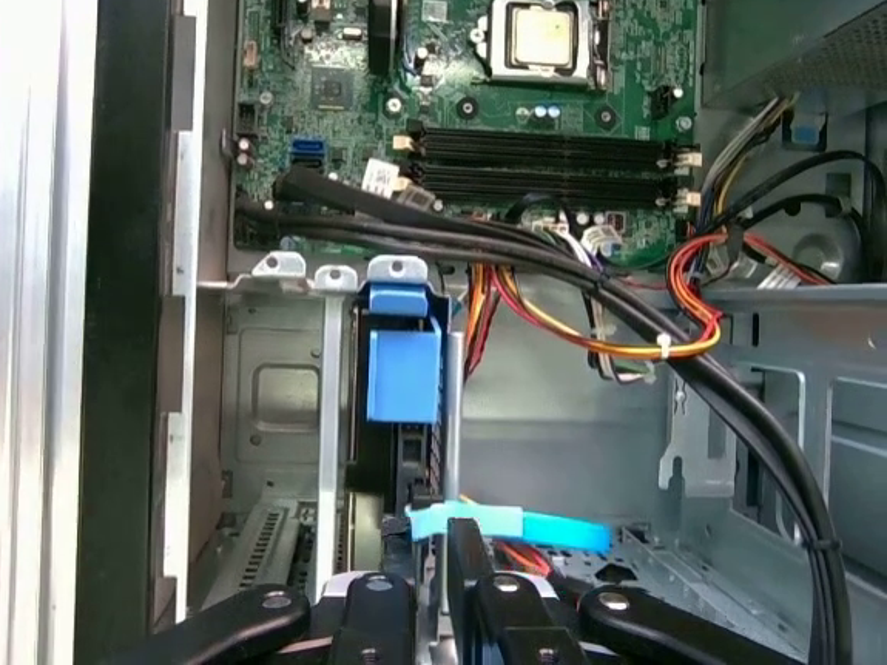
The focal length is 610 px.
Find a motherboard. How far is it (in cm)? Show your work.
Location: (502, 64)
Edge pixels: (238, 76), (694, 95)
Size in the image = sqrt((694 - 238)^2 + (95 - 76)^2) = 456 px
Physical size ≈ 24.4 cm
Distance = focal length * physical size / size in the image = 610 * 24.4 / 456 = 32.6 cm
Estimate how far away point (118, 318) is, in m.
0.156
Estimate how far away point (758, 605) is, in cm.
26.4
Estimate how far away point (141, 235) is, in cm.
15.6
